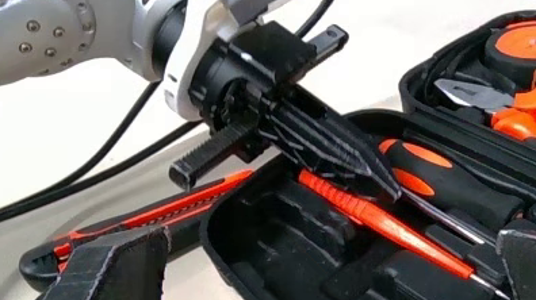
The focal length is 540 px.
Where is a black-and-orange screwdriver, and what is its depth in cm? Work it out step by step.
Location: (358, 210)
Edges: (299, 176), (477, 274)
Span in pixels = √((477 - 299)² + (274 - 176)²) = 203 px
Real span ≈ 9.8 cm
Distance from the camera = focal length · real span / span in pixels = 540 · 9.8 / 203 = 26.1 cm
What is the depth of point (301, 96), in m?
0.253
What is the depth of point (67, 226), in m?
0.310
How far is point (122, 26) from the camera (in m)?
0.250
